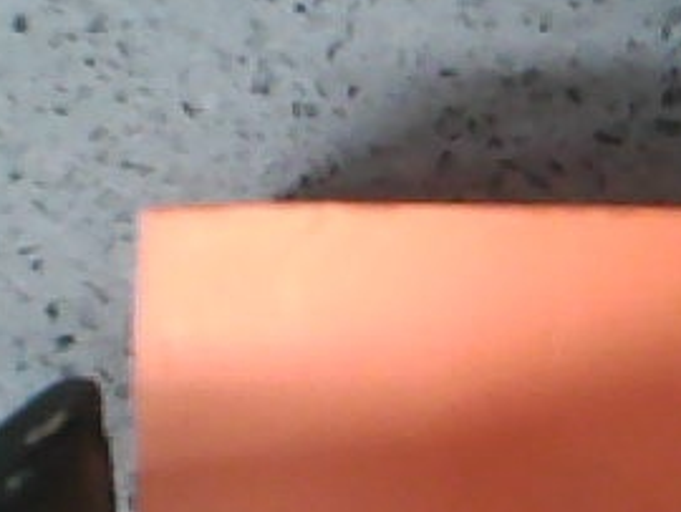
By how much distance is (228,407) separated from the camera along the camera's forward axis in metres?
0.106

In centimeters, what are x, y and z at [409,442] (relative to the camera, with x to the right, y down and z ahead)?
(0.6, 1.5, 10.4)

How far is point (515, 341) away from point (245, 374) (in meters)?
0.022

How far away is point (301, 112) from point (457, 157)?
2.2 centimetres

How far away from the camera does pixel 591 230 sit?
103 mm

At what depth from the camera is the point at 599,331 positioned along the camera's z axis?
103 millimetres

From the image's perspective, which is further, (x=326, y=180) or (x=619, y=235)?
(x=326, y=180)

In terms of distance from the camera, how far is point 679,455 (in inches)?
4.03

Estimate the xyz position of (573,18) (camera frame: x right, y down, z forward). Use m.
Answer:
(0.031, -0.032, 0.163)

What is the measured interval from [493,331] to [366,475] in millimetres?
15

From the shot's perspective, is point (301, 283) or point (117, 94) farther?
point (117, 94)

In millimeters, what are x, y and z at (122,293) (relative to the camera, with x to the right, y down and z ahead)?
(-28, 5, 169)

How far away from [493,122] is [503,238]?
0.063 metres

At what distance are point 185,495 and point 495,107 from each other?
0.078m

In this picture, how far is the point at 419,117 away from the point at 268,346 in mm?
67

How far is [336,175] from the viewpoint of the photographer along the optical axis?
167 millimetres

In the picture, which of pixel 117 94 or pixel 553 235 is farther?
pixel 117 94

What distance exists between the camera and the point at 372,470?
10.5cm

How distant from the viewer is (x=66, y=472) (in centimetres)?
10.6

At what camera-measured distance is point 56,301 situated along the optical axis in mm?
170

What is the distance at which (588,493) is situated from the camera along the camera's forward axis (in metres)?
0.103
